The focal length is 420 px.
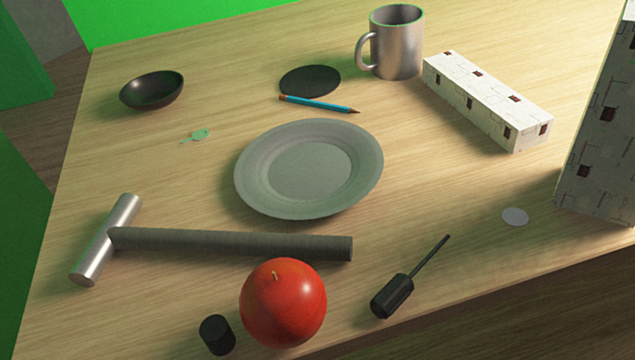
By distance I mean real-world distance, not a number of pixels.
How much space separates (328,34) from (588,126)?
525 mm

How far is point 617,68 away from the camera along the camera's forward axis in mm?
323

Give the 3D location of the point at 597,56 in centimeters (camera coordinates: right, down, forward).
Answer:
(41.7, -18.3, 62.4)

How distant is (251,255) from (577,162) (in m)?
0.323

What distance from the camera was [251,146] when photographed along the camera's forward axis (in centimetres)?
54.4

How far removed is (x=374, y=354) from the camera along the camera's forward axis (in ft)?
3.292

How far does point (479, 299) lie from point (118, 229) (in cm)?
37.1

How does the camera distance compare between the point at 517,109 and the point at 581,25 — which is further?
the point at 581,25

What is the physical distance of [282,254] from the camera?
0.412m

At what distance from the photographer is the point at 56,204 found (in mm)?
530

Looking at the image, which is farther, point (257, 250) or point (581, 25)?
point (581, 25)

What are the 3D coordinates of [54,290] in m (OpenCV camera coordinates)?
(-0.272, 0.114, 0.433)

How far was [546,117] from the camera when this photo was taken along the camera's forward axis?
0.480 m

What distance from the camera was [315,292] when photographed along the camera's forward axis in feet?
1.091

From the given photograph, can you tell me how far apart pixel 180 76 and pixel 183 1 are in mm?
273

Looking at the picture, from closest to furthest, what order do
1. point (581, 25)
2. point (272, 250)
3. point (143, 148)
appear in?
point (272, 250) → point (143, 148) → point (581, 25)

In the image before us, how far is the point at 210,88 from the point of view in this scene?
0.695 metres
